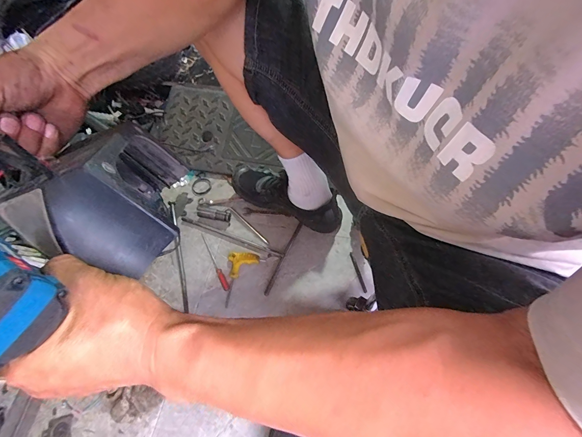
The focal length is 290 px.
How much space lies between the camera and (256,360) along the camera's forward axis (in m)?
0.17

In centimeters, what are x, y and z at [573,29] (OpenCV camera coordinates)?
(11.7, -7.9, 12.1)

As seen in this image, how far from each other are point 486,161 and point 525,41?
62 mm

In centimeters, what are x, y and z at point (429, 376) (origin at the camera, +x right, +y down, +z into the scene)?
(6.8, 7.8, 14.2)

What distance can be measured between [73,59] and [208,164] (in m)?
0.49

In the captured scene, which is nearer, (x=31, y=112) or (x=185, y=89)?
(x=31, y=112)

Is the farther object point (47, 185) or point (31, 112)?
point (31, 112)

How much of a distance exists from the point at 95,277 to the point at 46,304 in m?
0.04

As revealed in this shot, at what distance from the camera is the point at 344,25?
246 mm

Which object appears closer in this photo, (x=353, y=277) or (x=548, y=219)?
(x=548, y=219)

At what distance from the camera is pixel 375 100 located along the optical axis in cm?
25.6

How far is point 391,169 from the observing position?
0.852 feet

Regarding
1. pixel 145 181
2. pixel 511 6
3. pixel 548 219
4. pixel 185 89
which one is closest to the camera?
pixel 511 6

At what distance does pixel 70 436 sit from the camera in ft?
1.63

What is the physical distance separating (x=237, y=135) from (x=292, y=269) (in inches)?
16.05

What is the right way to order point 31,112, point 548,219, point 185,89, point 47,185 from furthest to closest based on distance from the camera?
point 185,89 → point 31,112 → point 47,185 → point 548,219

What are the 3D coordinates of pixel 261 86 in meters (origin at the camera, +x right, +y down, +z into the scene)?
(-0.043, -0.191, 0.420)

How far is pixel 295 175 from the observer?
59.7 centimetres

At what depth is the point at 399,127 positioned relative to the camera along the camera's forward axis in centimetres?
24.3

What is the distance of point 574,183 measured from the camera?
0.15 metres

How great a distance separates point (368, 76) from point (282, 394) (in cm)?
25.2

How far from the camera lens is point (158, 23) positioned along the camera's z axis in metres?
0.31

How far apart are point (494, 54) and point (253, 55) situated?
0.32m
